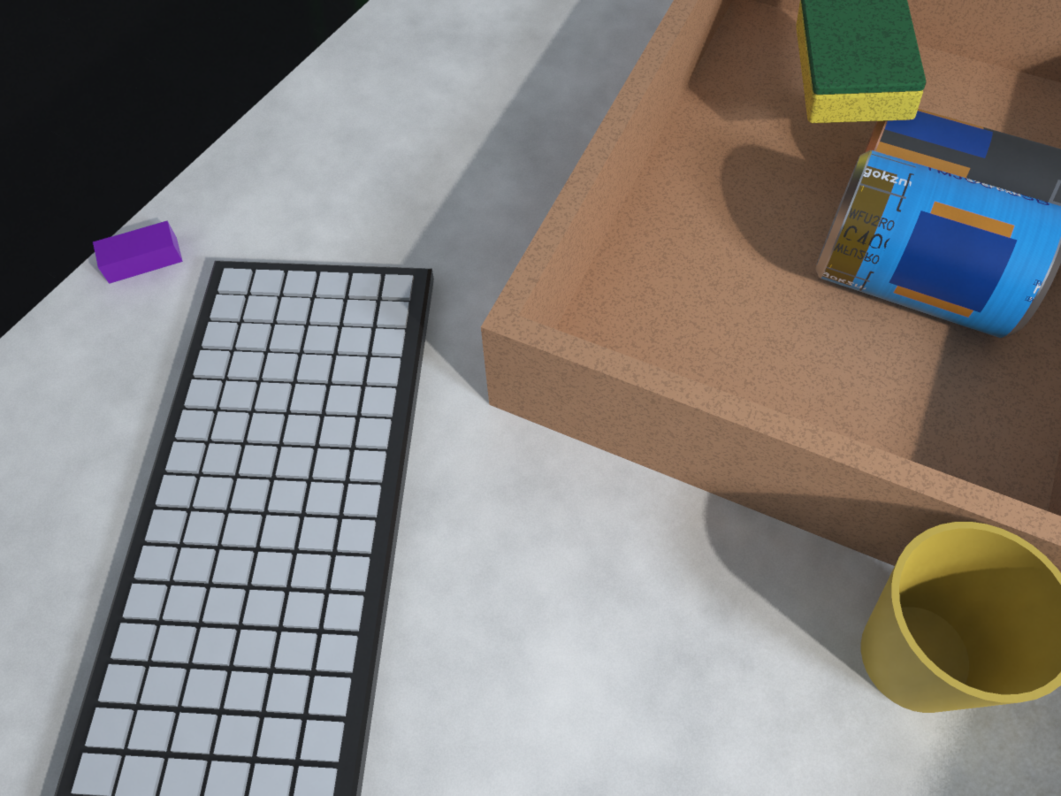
Between the block at <137, 252> and the keyboard at <263, 544>, the lens is nearest to the keyboard.
From the look of it, the can at <942, 244> is 457mm from the camera.
Seen from the camera, the cup at <965, 622> lies at a depth of 413mm.
The estimated depth of point <561, 424> from the camera is 472mm.
